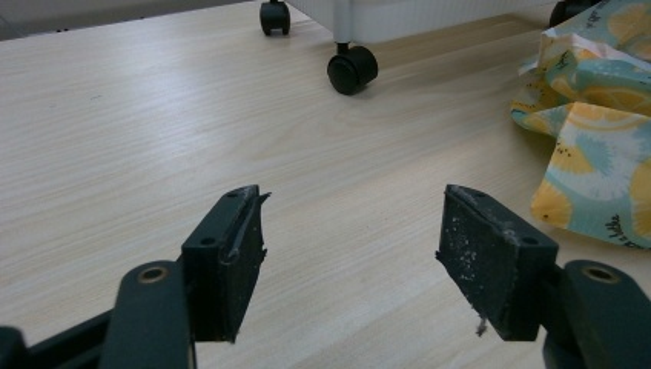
Q1. Could you check which is nearer to the camera, the bag @ [594, 139] or the caster @ [352, 69]?
A1. the bag

Q2. How far is the caster @ [352, 69] located from pixel [435, 220]?
A2. approx. 15.0 centimetres

Q3. How far away does pixel [542, 249] sit from the point where this was shot?
A3. approx. 6.9 centimetres

Q4. Estimate how far from the lens pixel [369, 145] is.
A4. approx. 25.1 centimetres

Q5. please estimate depth for pixel [85, 136]
A5. approx. 26.1 centimetres

Q6. From the camera, how far is pixel [254, 122]?
A6. approx. 27.2 centimetres

Q7. Does pixel [435, 220] appear deeper in the image than pixel [502, 306]? Reply YES or NO.
A7. YES

Q8. Say how far pixel [369, 145] is from the bag @ [594, 139].
A8. approx. 13.3 centimetres

